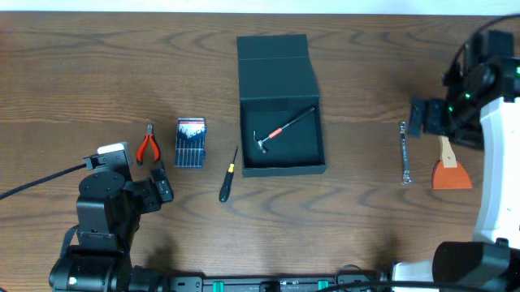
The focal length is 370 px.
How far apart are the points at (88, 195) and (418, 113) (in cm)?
54.4
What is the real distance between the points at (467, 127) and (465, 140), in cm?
5.1
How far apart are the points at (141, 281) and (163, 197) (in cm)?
17.3
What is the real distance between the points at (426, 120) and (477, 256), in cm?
27.9
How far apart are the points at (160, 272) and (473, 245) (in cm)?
53.3
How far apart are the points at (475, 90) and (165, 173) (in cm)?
47.9
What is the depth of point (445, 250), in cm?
48.3
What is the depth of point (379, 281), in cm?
71.3
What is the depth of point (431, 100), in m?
0.64
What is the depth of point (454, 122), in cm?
58.7
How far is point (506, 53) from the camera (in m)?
0.52
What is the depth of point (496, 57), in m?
0.47
